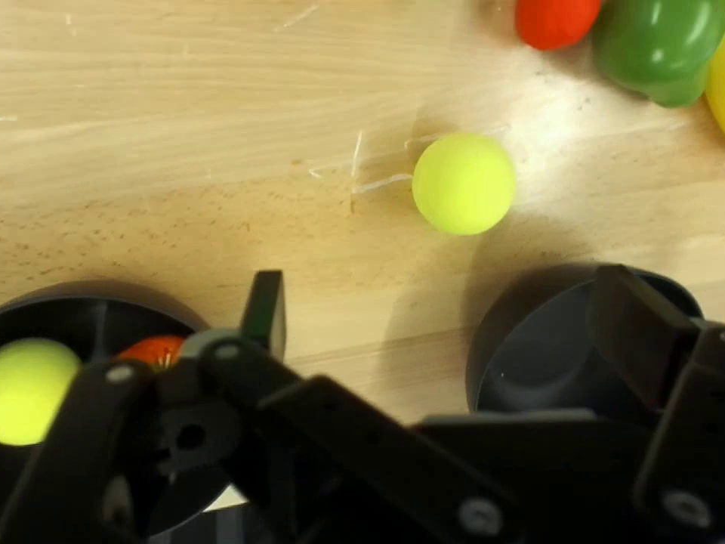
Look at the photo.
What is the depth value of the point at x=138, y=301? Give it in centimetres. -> 28 centimetres.
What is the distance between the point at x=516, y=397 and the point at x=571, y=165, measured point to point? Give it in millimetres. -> It's about 184 millimetres.
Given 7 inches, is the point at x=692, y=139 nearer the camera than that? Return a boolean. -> false
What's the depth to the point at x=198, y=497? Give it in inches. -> Estimated at 13 inches.
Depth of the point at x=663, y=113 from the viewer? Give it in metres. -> Estimated at 0.37 metres.
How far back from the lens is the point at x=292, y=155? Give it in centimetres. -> 33 centimetres or so.
